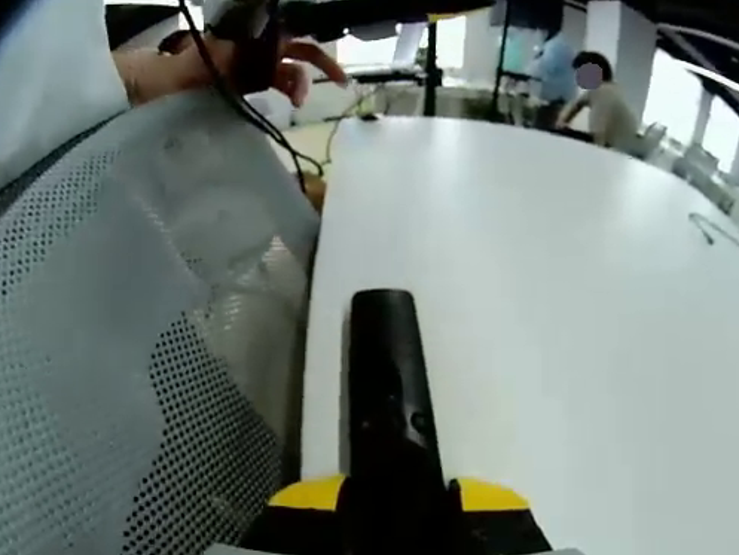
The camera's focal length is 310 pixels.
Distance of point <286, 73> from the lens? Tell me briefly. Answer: Along the camera's viewing axis, point <286, 73> is 193 millimetres out.
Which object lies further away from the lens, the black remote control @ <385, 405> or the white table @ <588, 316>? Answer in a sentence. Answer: Of the pair the black remote control @ <385, 405> and the white table @ <588, 316>, the one farther out is the white table.
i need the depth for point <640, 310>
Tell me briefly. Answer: In camera coordinates, point <640, 310> has a depth of 183 millimetres.
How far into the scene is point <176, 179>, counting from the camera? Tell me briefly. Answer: The image puts point <176, 179> at a depth of 176 millimetres.
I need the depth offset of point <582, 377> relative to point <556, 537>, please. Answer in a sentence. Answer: Seen from the camera, point <582, 377> lies further off than point <556, 537> by about 63 millimetres.
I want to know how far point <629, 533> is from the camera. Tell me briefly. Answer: From the lens, point <629, 533> is about 70 millimetres away.
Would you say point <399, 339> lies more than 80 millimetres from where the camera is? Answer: yes
